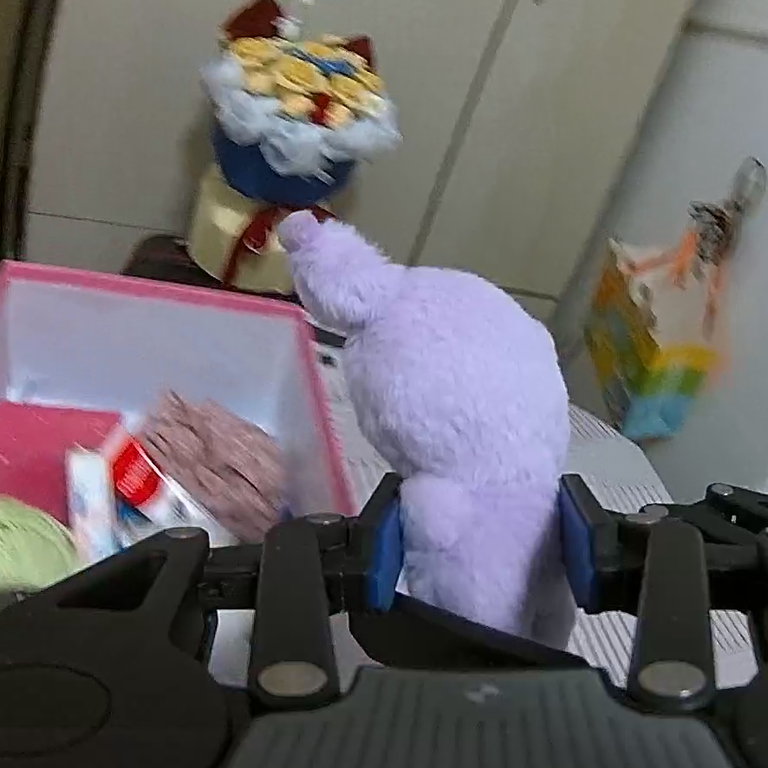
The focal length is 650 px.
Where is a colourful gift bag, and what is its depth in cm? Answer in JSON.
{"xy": [655, 309], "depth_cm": 89.6}
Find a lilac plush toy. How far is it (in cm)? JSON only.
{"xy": [492, 535], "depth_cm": 13.2}
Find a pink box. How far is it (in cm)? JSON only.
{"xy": [59, 351], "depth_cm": 36.1}
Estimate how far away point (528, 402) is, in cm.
14.2
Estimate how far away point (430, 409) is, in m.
0.135
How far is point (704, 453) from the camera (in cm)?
92.6
